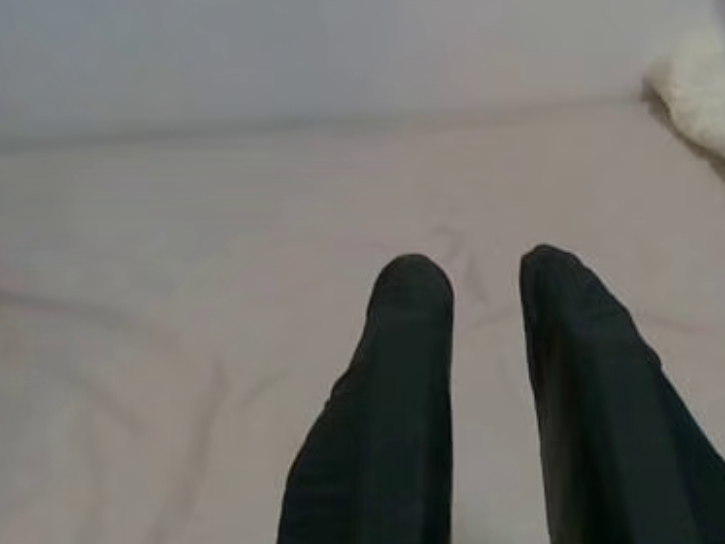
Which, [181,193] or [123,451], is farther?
[181,193]

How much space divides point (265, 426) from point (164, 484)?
84 millimetres

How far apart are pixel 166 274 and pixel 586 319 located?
2.405ft

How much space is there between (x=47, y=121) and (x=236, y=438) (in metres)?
0.541

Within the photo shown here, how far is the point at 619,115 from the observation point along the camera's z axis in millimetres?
974

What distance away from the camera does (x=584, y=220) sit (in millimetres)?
809

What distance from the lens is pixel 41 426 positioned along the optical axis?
0.641m

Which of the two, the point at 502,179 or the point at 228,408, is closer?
the point at 228,408

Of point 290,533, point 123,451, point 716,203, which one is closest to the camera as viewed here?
point 290,533

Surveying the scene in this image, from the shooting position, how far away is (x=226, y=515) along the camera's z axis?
1.853 feet

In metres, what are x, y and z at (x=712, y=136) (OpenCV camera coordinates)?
(0.394, -0.151, 0.868)

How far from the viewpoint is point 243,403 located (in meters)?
0.647

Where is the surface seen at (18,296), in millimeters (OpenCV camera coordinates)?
(-322, 22, 767)

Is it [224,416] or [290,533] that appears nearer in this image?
[290,533]

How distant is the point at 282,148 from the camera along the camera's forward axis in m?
0.957

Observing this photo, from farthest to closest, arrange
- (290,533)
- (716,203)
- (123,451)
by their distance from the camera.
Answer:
(716,203), (123,451), (290,533)

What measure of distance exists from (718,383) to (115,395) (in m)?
0.482

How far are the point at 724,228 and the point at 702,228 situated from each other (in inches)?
0.83

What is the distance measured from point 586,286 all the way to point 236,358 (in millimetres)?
618

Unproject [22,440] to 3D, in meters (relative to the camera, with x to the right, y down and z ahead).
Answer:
(-0.259, 0.127, 0.632)

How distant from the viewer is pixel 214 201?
872mm

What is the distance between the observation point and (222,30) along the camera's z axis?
0.913 m

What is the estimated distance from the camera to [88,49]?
91.4 cm
